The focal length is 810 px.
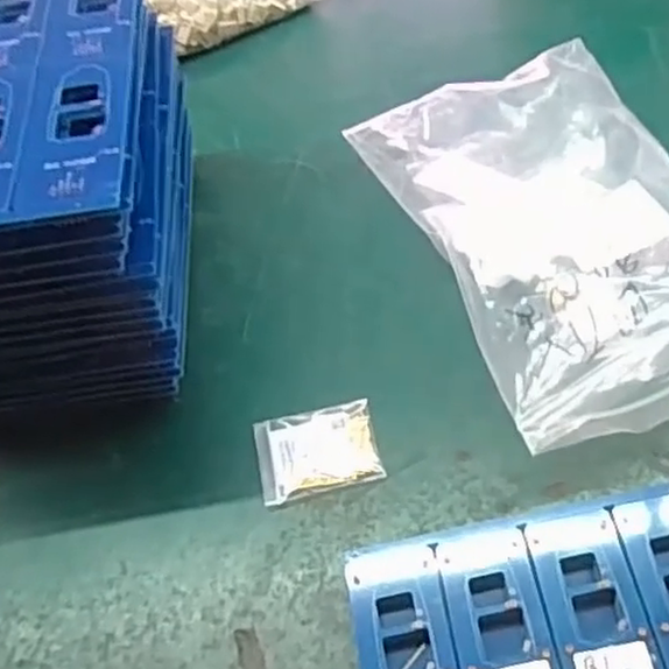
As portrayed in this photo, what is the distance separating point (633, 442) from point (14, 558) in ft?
1.00

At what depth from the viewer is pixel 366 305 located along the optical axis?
46.6 centimetres

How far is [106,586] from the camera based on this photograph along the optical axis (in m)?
0.39

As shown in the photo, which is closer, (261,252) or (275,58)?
(261,252)

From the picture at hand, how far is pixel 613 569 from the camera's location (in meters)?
0.35

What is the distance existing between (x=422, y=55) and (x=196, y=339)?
0.29m

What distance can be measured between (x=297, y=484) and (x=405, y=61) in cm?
34.6

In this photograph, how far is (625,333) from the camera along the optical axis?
1.175ft

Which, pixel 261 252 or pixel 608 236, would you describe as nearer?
pixel 608 236

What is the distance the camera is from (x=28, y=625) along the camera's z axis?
1.272 ft

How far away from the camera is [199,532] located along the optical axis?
40.1 cm

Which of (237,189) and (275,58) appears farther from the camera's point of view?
(275,58)

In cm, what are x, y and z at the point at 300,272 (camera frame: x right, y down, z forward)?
(-1.9, -3.7, 48.7)

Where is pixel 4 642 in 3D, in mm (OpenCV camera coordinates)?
(-146, 138, 385)

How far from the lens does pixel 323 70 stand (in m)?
0.60

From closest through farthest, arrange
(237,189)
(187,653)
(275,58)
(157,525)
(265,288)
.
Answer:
(187,653) < (157,525) < (265,288) < (237,189) < (275,58)

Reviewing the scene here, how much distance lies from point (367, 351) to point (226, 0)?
0.31m

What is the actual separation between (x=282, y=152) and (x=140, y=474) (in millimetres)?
240

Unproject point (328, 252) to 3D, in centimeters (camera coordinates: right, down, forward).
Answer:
(-0.3, -5.0, 49.4)

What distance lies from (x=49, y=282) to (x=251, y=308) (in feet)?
0.45

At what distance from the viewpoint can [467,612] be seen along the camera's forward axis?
34.7 cm

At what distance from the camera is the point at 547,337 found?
377 mm

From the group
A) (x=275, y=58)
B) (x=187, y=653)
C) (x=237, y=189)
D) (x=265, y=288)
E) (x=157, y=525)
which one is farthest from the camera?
(x=275, y=58)
